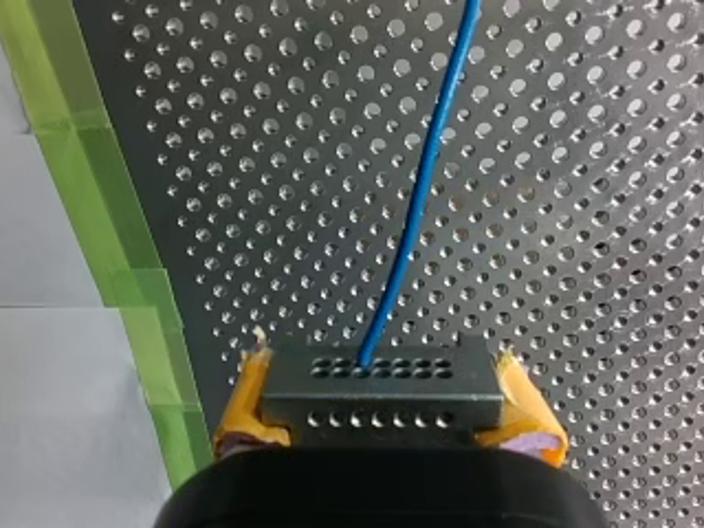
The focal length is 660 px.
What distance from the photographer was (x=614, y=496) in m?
0.463

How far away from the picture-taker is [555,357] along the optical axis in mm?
426

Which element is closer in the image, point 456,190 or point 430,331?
point 456,190

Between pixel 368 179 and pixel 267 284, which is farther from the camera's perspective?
pixel 267 284

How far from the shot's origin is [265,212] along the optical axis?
409 millimetres

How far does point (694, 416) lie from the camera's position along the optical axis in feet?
1.402

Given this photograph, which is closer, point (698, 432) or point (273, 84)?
point (273, 84)

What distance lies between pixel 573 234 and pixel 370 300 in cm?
13.1

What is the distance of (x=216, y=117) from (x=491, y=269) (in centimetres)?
18.7

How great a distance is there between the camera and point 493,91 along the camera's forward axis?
1.180ft

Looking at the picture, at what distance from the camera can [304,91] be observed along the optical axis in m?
0.375

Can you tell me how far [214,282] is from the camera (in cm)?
43.5

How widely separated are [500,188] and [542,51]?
0.250ft

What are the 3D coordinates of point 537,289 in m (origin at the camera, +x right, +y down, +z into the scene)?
(0.115, 0.016, 0.407)

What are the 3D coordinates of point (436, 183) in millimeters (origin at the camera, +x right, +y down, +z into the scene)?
(49, -47, 386)

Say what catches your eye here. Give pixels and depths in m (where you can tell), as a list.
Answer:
- perforated table (619, 221): 0.380 m
- black connector (381, 388)

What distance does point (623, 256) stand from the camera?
1.275 ft

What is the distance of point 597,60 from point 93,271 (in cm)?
33.4
